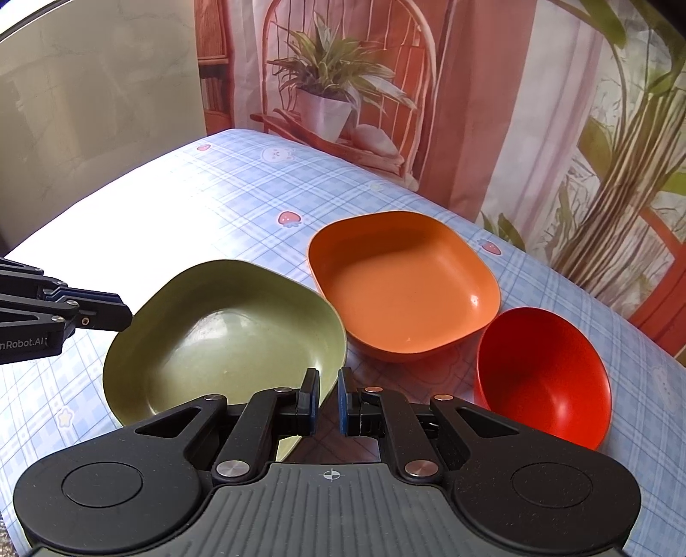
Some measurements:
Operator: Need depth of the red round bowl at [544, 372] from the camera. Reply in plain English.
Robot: About 208 millimetres from the camera.
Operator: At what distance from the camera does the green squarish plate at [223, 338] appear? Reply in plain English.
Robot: Around 211 millimetres.
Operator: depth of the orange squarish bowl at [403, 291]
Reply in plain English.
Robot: The orange squarish bowl at [403, 291] sits about 272 millimetres away.
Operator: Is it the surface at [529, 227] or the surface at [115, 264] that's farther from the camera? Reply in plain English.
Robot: I'd go with the surface at [529, 227].
